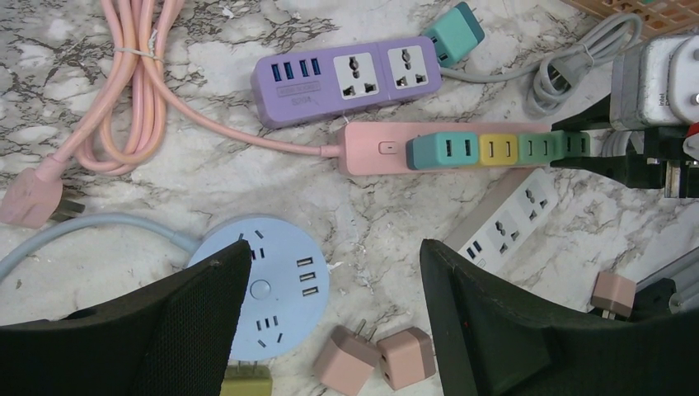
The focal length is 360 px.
Input: Figure out whether the pink plug adapter at 372,142 or the white power strip at 513,209 is nearer the camera.
Output: The pink plug adapter
Input: Could a parallel gripper set to 1 centimeter close around the yellow plug at 499,144? Reply YES or NO.
Output: NO
